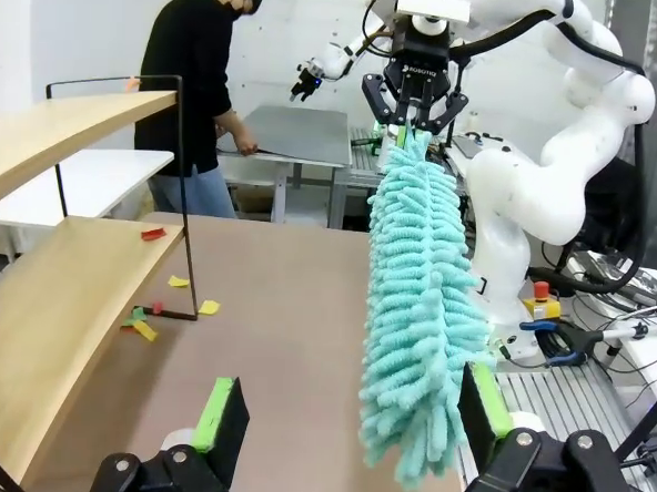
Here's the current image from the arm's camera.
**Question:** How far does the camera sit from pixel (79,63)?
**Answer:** 64.0 inches

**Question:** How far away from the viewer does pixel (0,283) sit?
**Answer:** 14.2 inches

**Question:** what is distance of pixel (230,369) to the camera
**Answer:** 20.3 inches

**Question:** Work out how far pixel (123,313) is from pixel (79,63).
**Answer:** 76.1 inches

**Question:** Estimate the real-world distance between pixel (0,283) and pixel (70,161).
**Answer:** 41.6 inches

